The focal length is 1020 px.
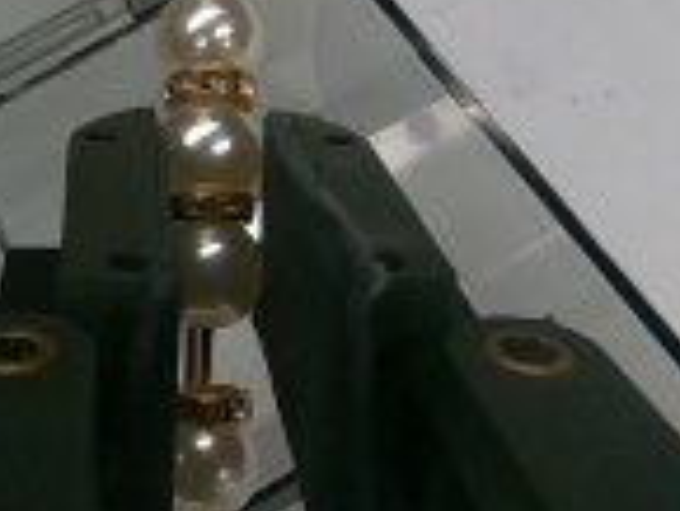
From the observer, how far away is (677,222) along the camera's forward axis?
0.178 meters

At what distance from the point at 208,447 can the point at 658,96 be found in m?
0.116

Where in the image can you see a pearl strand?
(213, 260)

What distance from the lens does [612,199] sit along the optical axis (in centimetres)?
17.8

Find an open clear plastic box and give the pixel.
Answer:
(457,241)

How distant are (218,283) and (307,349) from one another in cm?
1.3

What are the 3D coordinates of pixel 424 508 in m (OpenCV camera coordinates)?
(0.006, 0.020, 0.085)

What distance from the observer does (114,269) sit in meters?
0.081

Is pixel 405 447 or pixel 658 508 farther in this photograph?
pixel 405 447

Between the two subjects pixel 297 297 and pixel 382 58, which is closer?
pixel 297 297

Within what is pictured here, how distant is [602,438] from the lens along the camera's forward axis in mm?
70

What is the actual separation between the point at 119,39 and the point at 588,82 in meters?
0.086

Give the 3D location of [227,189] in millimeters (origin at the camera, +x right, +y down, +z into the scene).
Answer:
(-12, -7, 103)

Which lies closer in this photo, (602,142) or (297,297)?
(297,297)

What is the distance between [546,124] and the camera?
0.182m

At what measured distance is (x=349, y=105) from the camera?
0.552 feet

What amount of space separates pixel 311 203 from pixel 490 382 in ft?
0.082

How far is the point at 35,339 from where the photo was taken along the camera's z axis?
0.072m

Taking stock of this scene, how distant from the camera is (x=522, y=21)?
190 mm
